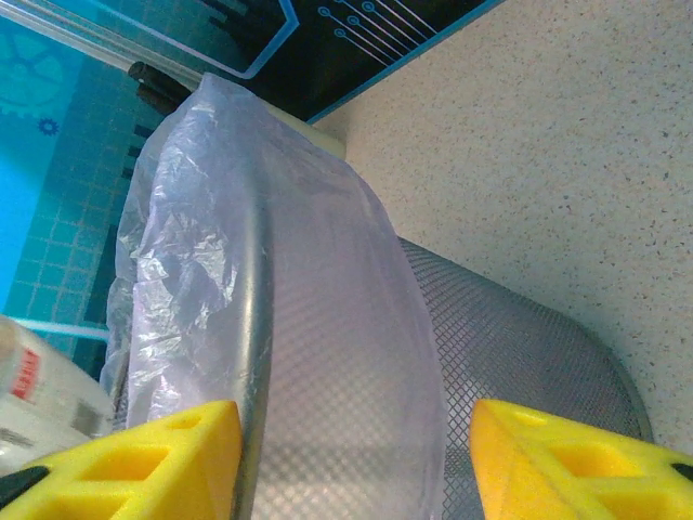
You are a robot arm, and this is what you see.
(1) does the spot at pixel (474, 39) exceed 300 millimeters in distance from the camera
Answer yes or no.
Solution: Yes.
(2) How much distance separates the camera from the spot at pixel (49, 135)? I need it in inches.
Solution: 27.6
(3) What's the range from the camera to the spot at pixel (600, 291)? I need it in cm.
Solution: 31.1
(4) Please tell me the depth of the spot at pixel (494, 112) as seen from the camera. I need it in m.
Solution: 0.446
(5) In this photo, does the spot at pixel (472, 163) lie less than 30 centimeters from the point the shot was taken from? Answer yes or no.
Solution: No.
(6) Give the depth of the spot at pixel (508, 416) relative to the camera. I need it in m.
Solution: 0.080
